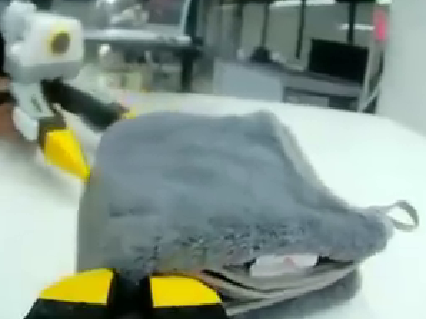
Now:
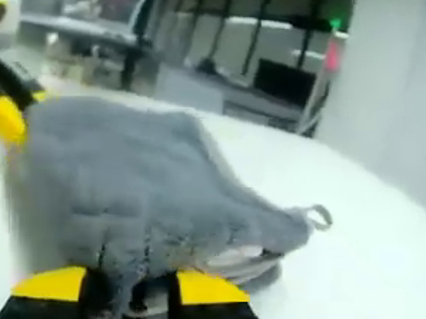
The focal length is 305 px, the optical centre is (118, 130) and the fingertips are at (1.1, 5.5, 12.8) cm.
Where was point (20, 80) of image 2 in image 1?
[102, 104]
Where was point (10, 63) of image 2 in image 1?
[86, 89]
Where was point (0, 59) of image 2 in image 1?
[74, 86]
